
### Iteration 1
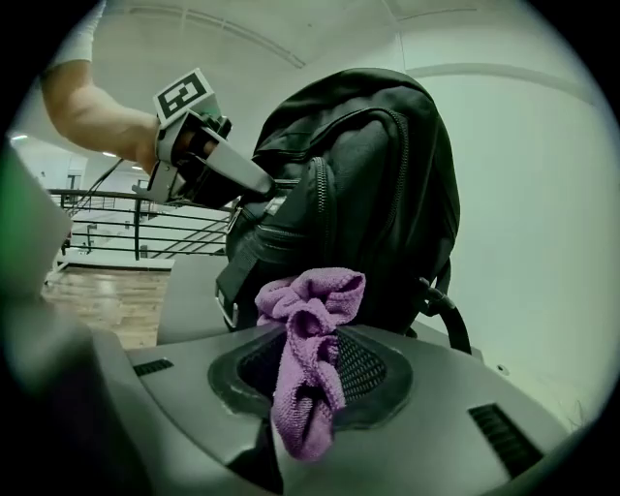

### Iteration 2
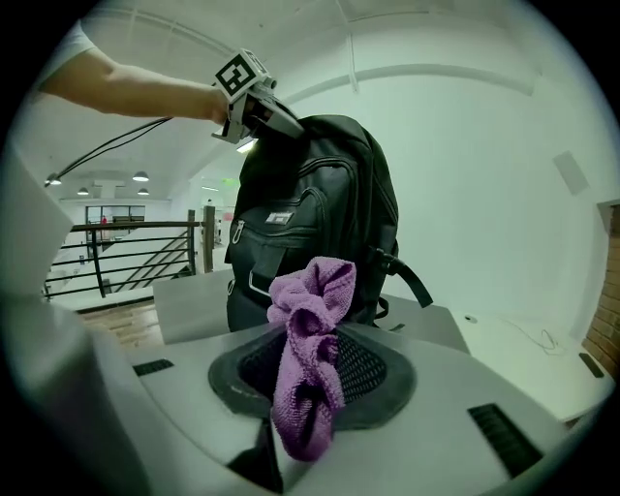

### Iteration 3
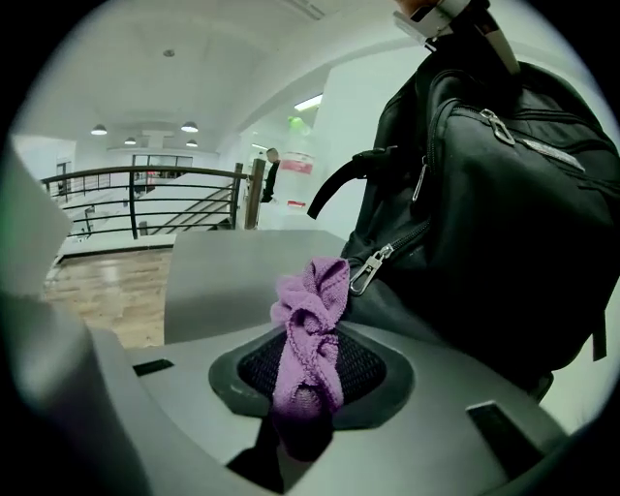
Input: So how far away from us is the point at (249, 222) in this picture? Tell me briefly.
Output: Approximately 2206 millimetres.
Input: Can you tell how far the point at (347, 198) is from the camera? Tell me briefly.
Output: The camera is 806 millimetres from the point at (347, 198).
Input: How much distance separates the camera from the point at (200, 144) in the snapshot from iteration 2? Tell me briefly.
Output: About 1906 millimetres from the camera.
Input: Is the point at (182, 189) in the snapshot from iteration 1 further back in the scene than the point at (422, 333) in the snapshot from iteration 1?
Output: No
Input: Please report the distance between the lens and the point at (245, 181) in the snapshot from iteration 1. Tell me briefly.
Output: Around 141 millimetres.
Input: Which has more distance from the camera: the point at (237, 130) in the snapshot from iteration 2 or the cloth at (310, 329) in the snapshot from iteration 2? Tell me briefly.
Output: That would be the point at (237, 130) in the snapshot from iteration 2.
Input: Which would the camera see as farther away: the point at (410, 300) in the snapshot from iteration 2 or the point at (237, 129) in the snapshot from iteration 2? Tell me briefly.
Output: Probably the point at (410, 300) in the snapshot from iteration 2.
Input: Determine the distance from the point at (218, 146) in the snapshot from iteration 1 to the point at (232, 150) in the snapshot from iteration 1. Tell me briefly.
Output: Estimated: 16 millimetres.
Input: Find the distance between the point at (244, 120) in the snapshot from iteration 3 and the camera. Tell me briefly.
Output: Around 2250 millimetres.
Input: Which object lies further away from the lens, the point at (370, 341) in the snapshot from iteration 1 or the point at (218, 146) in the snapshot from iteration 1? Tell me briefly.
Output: The point at (218, 146) in the snapshot from iteration 1 is the farther one.
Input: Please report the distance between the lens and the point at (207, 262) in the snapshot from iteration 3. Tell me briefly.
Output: 336 millimetres, roughly.
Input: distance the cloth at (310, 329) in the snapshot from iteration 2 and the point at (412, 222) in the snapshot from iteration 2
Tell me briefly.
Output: approx 723 millimetres
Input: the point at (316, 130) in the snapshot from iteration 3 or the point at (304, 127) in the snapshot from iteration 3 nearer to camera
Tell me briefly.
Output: It's the point at (304, 127) in the snapshot from iteration 3.
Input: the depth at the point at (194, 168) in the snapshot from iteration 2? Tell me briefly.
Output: 2290 millimetres or so.
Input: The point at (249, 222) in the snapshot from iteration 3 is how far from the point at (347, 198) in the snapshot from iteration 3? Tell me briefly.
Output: That's roughly 1864 millimetres.
